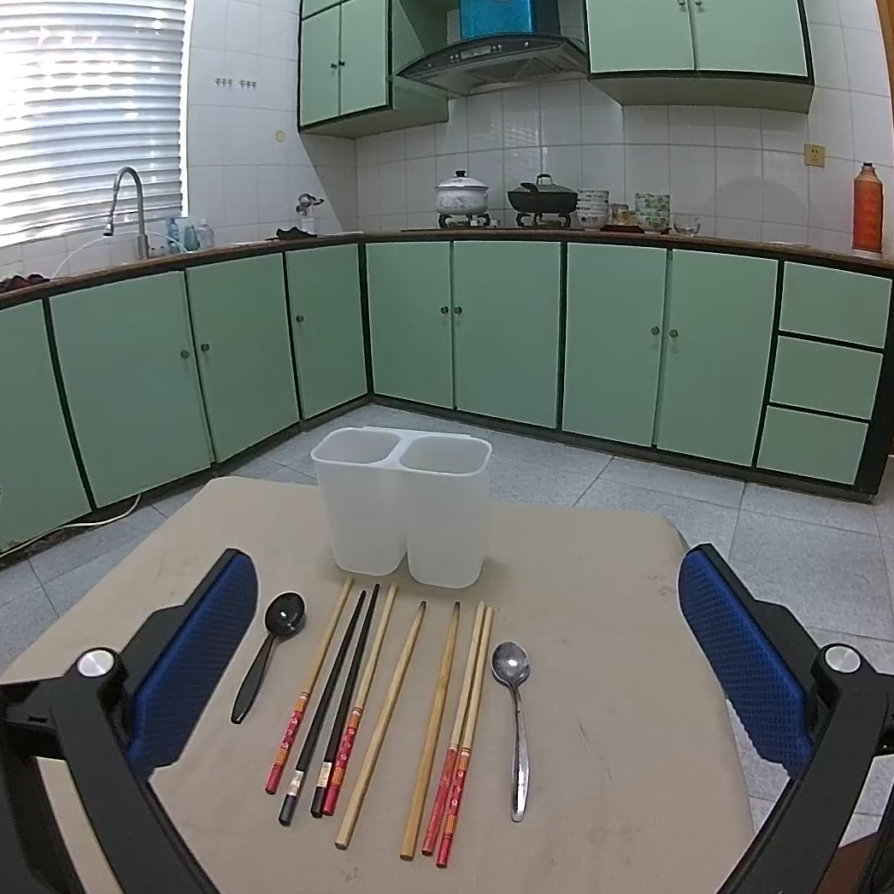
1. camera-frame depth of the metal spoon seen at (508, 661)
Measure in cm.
35.2 cm or so.
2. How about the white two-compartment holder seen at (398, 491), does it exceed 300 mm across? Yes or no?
No
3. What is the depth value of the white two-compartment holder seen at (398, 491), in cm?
That's 41.8 cm.
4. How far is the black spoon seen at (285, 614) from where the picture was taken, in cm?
About 38.8 cm.
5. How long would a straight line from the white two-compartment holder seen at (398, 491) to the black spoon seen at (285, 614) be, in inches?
About 5.6 in.
